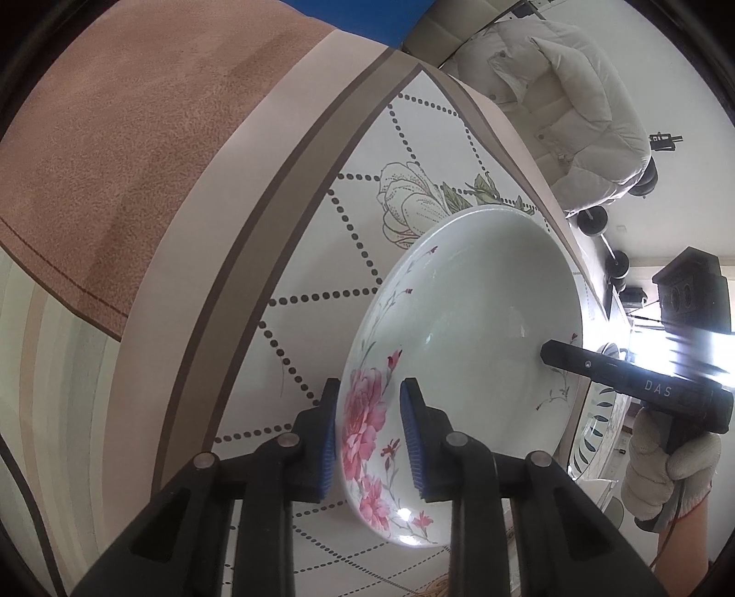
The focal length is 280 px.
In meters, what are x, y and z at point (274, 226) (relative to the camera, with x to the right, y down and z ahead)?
(-0.041, -0.037, 0.111)

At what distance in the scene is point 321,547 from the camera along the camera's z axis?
127 mm

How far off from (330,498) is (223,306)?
114 mm

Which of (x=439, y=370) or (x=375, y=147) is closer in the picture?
(x=375, y=147)

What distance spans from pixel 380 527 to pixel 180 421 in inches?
3.98

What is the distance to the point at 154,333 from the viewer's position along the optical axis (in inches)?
3.55

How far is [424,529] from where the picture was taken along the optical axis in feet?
0.375

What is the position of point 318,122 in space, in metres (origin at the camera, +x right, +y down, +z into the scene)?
(-0.025, -0.093, 0.114)

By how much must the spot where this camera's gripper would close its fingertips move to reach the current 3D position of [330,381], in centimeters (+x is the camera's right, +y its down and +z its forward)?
(-1.6, -0.6, -1.6)

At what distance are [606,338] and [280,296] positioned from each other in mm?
425

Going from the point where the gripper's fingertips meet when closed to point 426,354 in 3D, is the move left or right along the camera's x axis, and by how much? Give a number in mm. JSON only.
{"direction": "right", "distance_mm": 31}

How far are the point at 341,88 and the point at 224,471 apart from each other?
172 mm

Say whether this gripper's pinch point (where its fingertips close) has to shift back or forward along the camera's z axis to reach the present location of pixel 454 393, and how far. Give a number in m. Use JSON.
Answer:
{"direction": "forward", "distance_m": 0.027}

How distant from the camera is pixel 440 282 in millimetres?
139

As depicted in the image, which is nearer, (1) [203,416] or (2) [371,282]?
(1) [203,416]

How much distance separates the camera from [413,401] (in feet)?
0.334

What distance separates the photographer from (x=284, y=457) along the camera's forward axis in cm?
6.9

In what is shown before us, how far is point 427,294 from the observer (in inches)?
5.34

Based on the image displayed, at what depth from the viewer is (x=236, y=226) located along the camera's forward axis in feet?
0.340

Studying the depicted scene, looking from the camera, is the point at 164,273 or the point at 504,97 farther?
the point at 504,97

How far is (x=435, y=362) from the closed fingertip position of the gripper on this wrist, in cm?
4.1

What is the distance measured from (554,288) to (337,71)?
194 millimetres

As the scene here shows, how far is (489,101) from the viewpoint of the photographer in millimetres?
155

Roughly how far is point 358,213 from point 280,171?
0.042m

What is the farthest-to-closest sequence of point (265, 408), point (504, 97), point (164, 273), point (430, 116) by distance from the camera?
1. point (504, 97)
2. point (430, 116)
3. point (265, 408)
4. point (164, 273)

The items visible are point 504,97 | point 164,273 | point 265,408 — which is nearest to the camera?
point 164,273

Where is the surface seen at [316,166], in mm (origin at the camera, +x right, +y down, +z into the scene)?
(-24, -68, 117)
